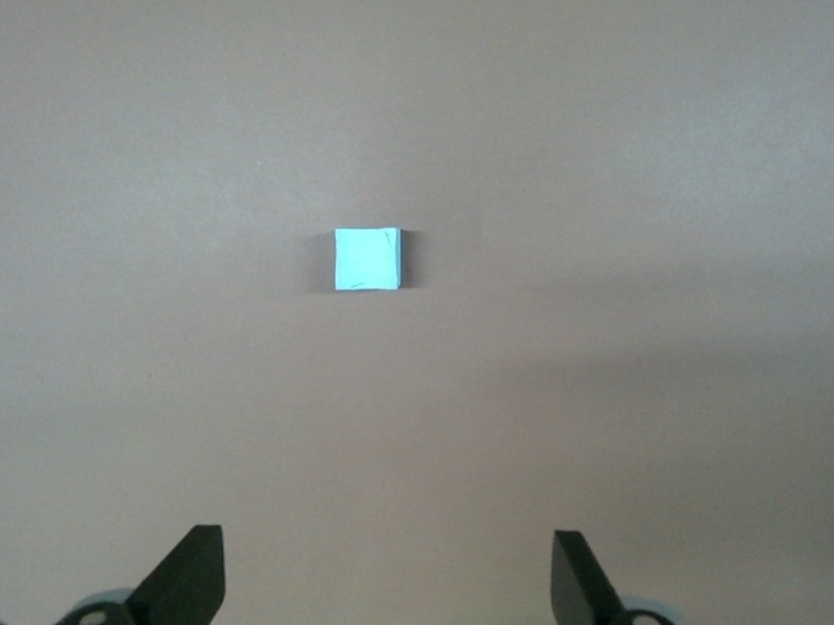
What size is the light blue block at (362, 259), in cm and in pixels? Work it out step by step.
Physical span ≈ 6.2 cm
Opposite edges: (336, 259), (399, 259)
Apparent span = 399 - 336 = 63 px
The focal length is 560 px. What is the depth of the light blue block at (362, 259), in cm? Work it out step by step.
Distance from the camera = focal length × physical span / apparent span = 560 × 6.2 / 63 = 55.1 cm
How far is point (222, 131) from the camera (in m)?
0.579
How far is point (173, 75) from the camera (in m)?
0.569
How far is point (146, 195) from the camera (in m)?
0.593
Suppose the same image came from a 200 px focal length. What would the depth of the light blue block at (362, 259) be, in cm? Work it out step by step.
Distance from the camera = focal length × physical span / apparent span = 200 × 6.2 / 63 = 19.7 cm
